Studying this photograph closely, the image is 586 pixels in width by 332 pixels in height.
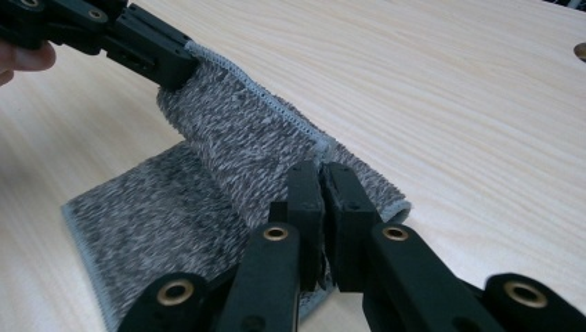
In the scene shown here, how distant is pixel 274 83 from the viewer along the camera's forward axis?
0.877 feet

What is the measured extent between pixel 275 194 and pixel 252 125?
3.4 cm

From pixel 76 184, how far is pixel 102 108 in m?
0.078

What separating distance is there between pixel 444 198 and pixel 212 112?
0.153m

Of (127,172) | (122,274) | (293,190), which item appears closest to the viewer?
(293,190)

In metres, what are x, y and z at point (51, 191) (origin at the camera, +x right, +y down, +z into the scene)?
(-0.165, 0.018, 0.204)

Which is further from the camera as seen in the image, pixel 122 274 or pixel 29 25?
pixel 122 274

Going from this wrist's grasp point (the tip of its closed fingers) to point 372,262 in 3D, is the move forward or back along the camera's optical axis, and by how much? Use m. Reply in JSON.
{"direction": "back", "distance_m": 0.046}

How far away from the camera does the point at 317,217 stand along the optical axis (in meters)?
0.072

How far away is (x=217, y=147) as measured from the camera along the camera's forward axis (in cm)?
12.4

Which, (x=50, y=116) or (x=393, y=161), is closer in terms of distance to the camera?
(x=393, y=161)

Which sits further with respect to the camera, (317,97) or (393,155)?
(317,97)

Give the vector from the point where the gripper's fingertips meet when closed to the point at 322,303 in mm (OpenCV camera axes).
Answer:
(7, 66, 45)

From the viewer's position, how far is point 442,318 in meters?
0.046

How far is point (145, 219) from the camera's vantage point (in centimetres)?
18.7

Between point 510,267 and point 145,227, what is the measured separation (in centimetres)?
21.3

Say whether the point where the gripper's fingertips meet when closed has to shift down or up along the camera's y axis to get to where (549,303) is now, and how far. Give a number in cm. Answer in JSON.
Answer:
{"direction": "down", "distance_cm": 1.8}

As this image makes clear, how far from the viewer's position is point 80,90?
10.56 inches

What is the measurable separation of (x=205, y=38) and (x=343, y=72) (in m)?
0.152

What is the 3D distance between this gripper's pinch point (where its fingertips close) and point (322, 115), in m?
0.139

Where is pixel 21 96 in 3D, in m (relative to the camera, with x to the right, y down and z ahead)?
(-0.241, -0.062, 0.266)

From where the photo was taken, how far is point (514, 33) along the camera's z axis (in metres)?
0.310

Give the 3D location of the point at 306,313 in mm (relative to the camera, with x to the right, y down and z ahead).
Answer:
(7, 75, 152)

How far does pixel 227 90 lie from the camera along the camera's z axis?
14.5 centimetres

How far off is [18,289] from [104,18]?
15.4 centimetres

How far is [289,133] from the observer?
10.6 centimetres

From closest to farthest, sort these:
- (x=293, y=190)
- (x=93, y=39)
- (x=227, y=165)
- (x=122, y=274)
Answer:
(x=293, y=190)
(x=227, y=165)
(x=93, y=39)
(x=122, y=274)
